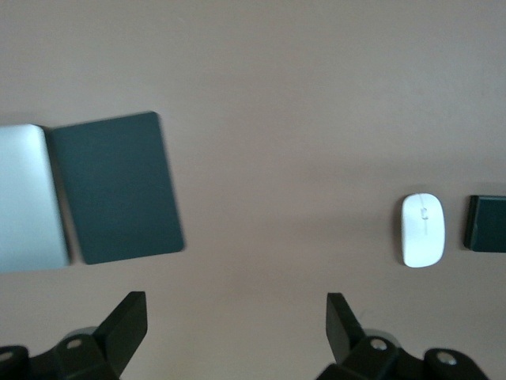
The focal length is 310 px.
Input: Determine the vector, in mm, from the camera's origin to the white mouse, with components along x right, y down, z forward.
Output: 239, 24, 437
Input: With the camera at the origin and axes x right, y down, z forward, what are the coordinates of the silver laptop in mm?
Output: -330, 66, 450
